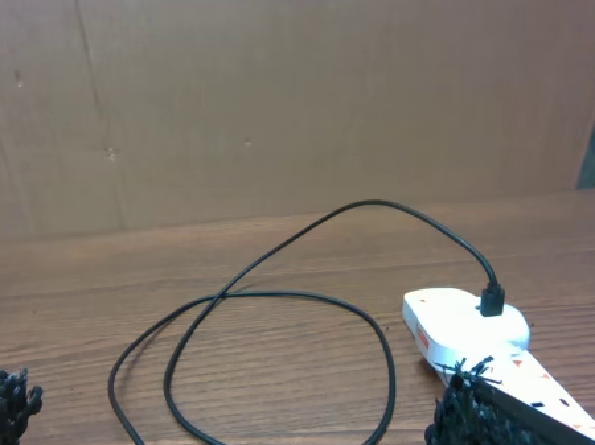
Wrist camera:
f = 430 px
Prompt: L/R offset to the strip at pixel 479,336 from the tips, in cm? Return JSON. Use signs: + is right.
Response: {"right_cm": 16.4}

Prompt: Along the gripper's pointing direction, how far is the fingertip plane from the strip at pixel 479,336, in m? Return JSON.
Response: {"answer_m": 0.165}

